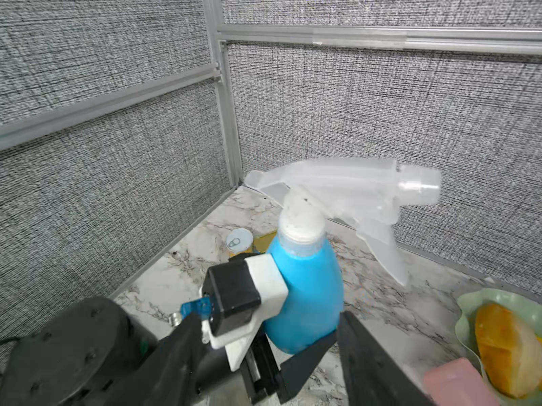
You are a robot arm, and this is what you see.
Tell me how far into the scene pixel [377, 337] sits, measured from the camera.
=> About 48.9 cm.
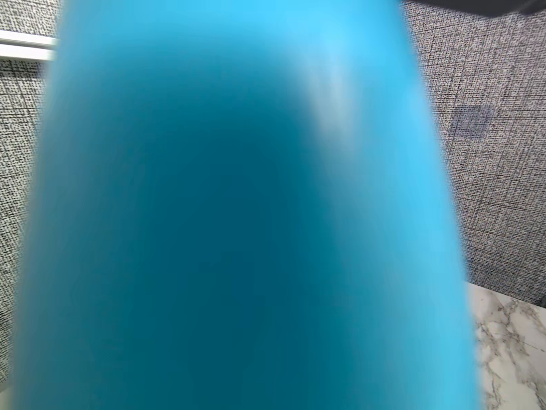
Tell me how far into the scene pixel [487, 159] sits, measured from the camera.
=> About 54.9 cm.
